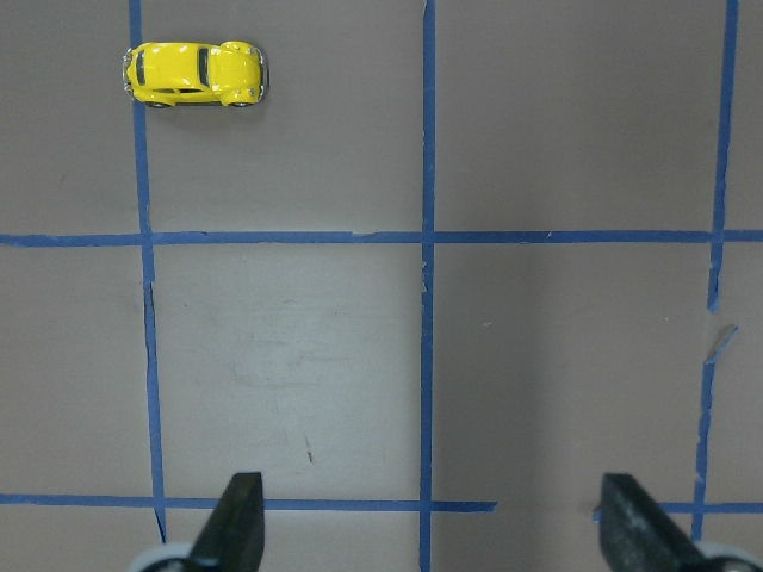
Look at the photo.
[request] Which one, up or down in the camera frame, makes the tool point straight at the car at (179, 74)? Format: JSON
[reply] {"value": "up"}
